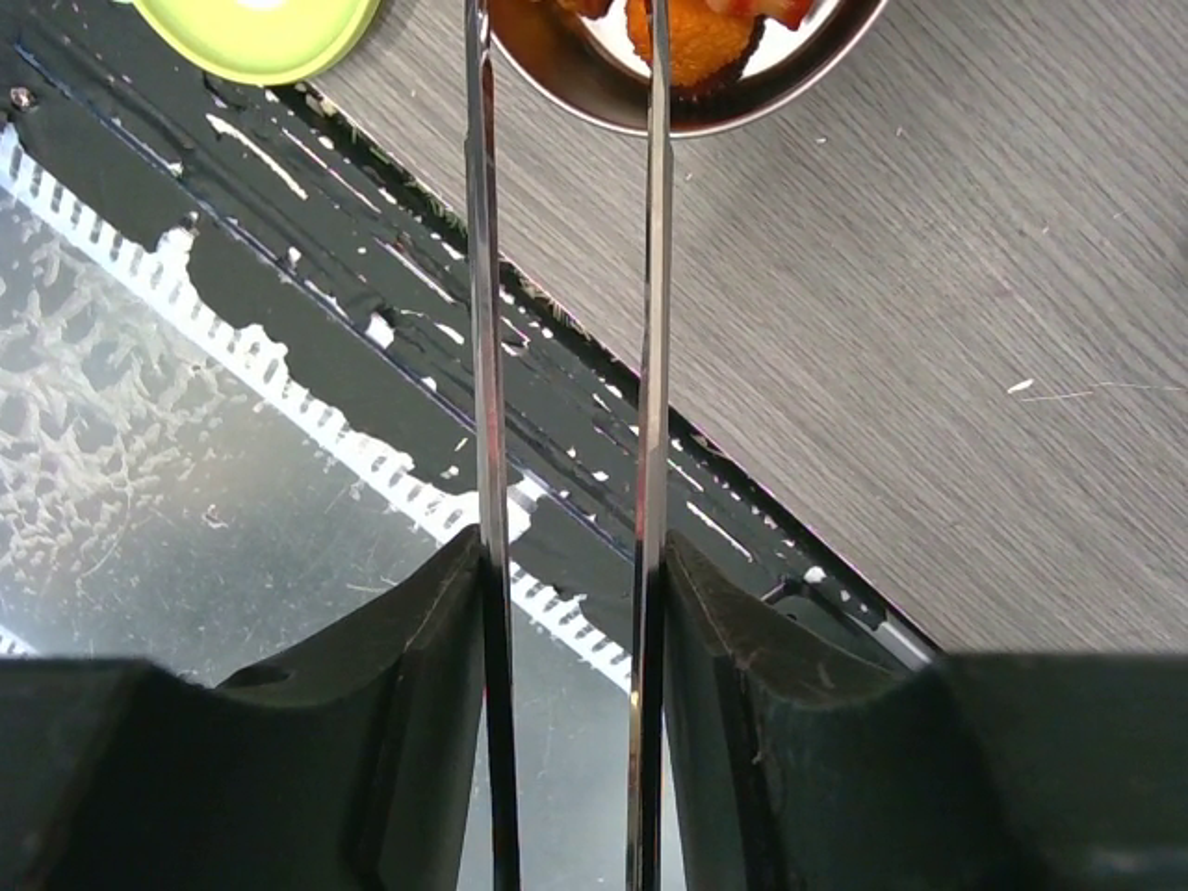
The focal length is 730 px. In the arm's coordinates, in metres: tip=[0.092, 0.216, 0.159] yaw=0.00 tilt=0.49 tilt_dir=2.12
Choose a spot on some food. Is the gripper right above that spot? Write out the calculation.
Food: pixel (711, 45)
Where the gripper would land: (686, 331)
Offset right in the picture ≈ 0.008 m
Offset up in the picture ≈ 0.094 m
Picture right, in the arm's axes = (cos(yaw), sin(yaw)) = (cos(0.00), sin(0.00)) = (1.000, 0.000)
Picture up, in the arm's axes = (-sin(yaw), cos(yaw)) = (0.000, 1.000)
Move = offset right * picture right + offset up * picture up = 0.008 * (1.000, 0.000) + 0.094 * (0.000, 1.000) = (0.008, 0.094) m
Goal = tip + move = (0.092, 0.216) + (0.008, 0.094) = (0.100, 0.310) m
Length of the move = sqrt(0.008^2 + 0.094^2) = 0.094 m
Lined up (within 0.02 m)? 0.094 >= 0.02, so no
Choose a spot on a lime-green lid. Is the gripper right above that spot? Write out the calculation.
Lime-green lid: pixel (249, 41)
Where the gripper would land: (686, 331)
Offset right in the picture ≈ -0.160 m
Offset up in the picture ≈ 0.101 m
Picture right, in the arm's axes = (cos(yaw), sin(yaw)) = (cos(0.00), sin(0.00)) = (1.000, 0.000)
Picture up, in the arm's axes = (-sin(yaw), cos(yaw)) = (0.000, 1.000)
Move = offset right * picture right + offset up * picture up = -0.160 * (1.000, 0.000) + 0.101 * (0.000, 1.000) = (-0.160, 0.101) m
Goal = tip + move = (0.092, 0.216) + (-0.160, 0.101) = (-0.068, 0.317) m
Length of the move = sqrt((-0.160)^2 + 0.101^2) = 0.189 m
Lined up (within 0.02 m)? 0.189 >= 0.02, so no
